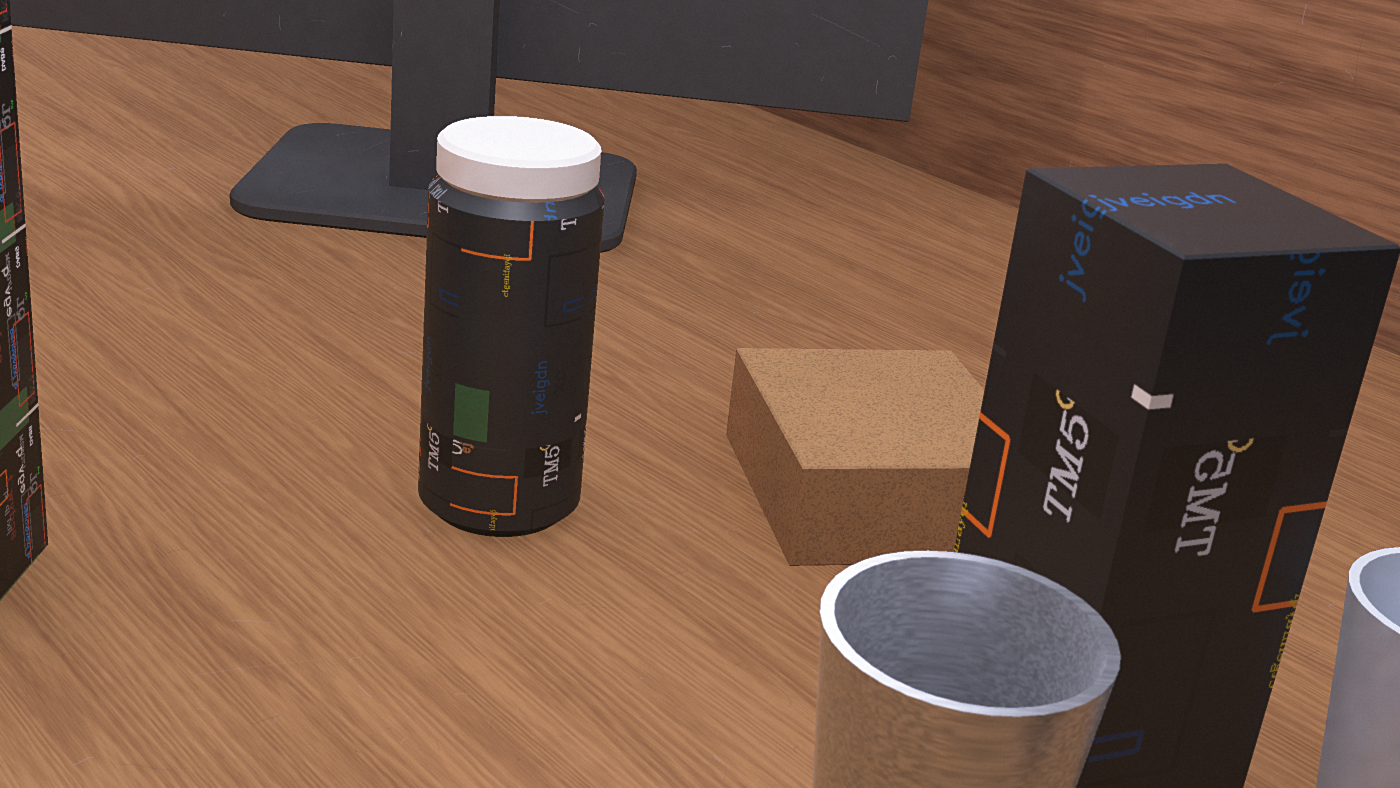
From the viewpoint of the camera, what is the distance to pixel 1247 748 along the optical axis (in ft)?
1.562

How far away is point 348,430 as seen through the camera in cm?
68.8

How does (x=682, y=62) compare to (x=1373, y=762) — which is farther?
(x=682, y=62)

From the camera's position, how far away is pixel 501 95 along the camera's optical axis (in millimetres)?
1195

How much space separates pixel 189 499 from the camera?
623 millimetres

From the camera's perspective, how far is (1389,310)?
2.934ft

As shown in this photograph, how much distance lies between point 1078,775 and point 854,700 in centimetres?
5.7

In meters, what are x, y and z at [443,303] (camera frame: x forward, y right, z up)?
(0.585, -0.091, 0.032)

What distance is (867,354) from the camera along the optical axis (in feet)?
2.326

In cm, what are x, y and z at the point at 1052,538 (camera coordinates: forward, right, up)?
(44.6, 9.5, -3.9)

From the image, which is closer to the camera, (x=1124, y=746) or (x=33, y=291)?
(x=1124, y=746)

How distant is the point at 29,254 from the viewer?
82.8 cm

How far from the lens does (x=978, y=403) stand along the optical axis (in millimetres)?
673

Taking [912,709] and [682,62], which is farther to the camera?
[682,62]

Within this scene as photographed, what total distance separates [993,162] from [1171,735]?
66.8 centimetres

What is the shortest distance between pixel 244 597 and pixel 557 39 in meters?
0.468

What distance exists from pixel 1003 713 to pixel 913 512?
10.75 inches
